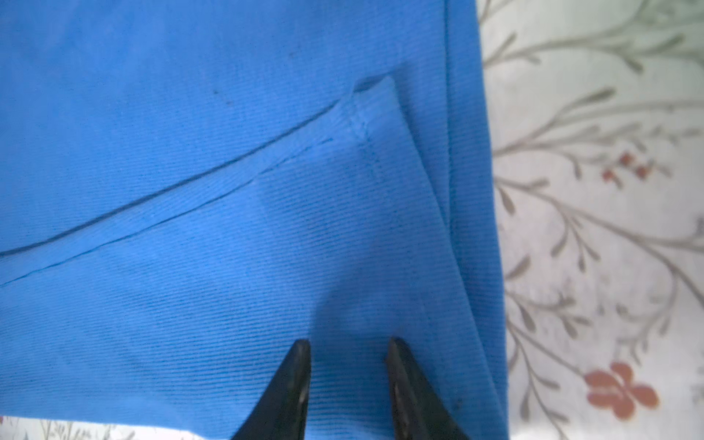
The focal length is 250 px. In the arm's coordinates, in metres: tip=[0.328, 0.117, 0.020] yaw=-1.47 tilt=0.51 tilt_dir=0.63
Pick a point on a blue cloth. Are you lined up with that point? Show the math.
Blue cloth: pixel (201, 243)
Spot straight below the gripper: (347, 352)
Offset right in the picture ≈ -0.063 m
Offset up in the picture ≈ 0.039 m
Picture right, in the arm's axes = (cos(yaw), sin(yaw)) = (cos(-1.47), sin(-1.47)) = (0.101, -0.995)
Picture up, in the arm's axes = (-sin(yaw), cos(yaw)) = (0.995, 0.101)
Move = offset right × picture right + offset up × picture up = -0.063 × (0.101, -0.995) + 0.039 × (0.995, 0.101) = (0.032, 0.067) m
Goal = tip + move = (0.328, 0.117) + (0.032, 0.067) = (0.360, 0.184) m
Length of the move = √(0.032² + 0.067²) = 0.074 m
Lined up (within 0.02 m)? 0.074 ≥ 0.02, so no
